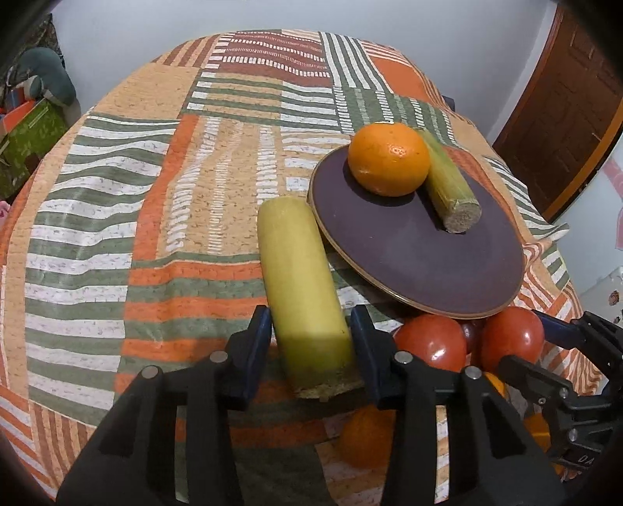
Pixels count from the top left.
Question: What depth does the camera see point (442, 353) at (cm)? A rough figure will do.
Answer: 9 centimeters

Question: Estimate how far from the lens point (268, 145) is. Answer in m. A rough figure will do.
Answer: 0.22 meters

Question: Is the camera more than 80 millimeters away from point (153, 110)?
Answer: yes

